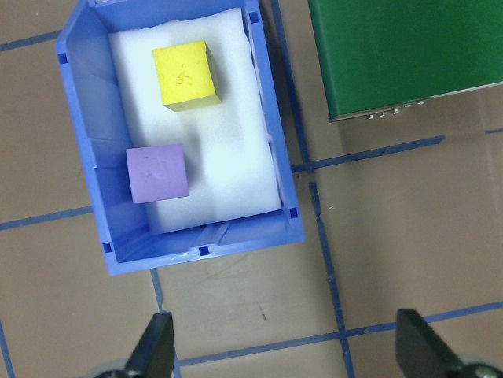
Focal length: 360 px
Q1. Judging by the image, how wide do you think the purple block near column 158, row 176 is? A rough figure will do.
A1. 6 centimetres

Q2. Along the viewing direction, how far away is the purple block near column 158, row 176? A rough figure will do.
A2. 40 centimetres

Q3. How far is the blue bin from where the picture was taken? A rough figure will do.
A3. 40 centimetres

